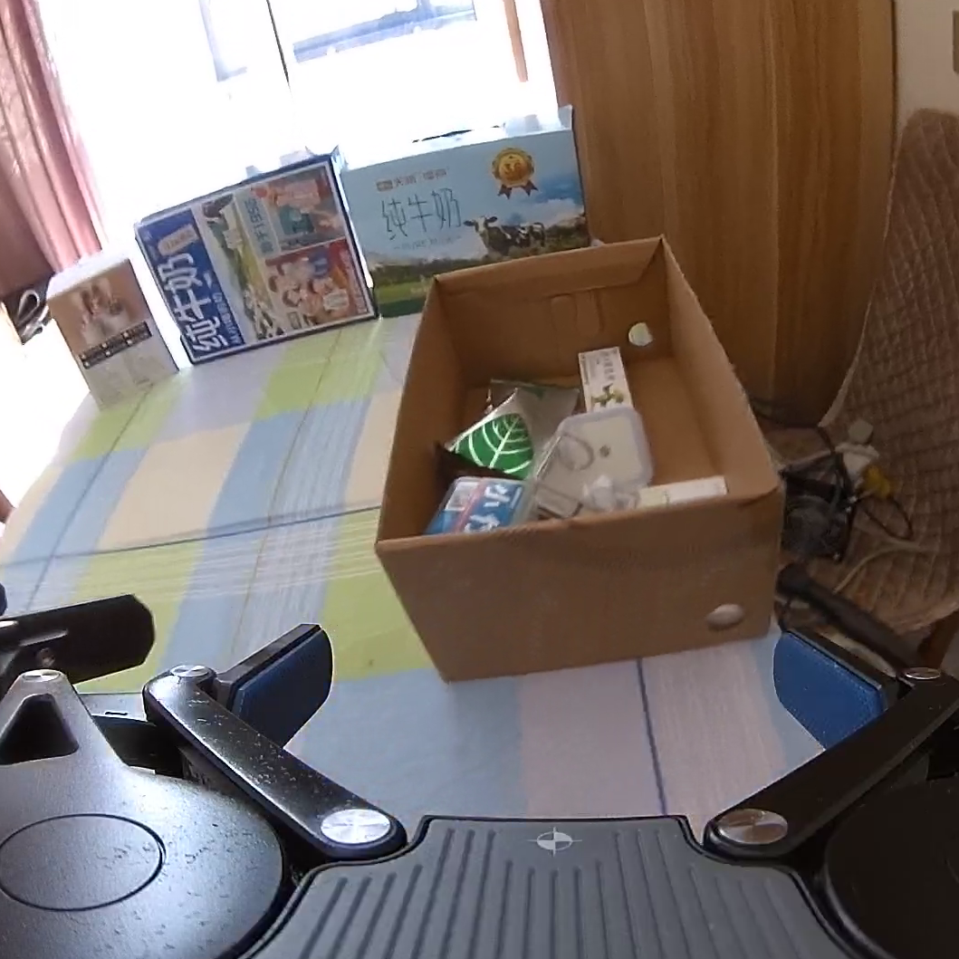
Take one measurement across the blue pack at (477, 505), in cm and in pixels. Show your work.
Real size ≈ 5.1 cm
Edge pixels: (440, 505), (521, 505)
Size in the image = 521 - 440 = 81 px
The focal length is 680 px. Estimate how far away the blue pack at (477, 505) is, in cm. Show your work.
Distance from the camera = focal length · real size / size in the image = 680 · 5.1 / 81 = 42.8 cm
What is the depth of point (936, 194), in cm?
70.5
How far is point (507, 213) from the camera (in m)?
0.73
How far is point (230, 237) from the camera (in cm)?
72.4
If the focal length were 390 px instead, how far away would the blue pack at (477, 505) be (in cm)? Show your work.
Distance from the camera = focal length · real size / size in the image = 390 · 5.1 / 81 = 24.6 cm
